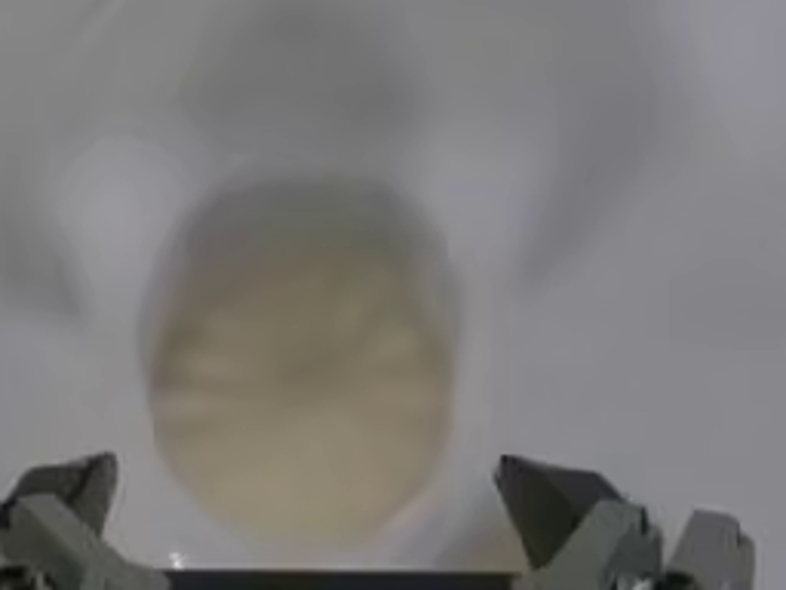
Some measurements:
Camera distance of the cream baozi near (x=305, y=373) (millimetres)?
Roughly 277 mm from the viewpoint.
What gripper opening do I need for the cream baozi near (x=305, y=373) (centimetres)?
Around 8.1 cm across.
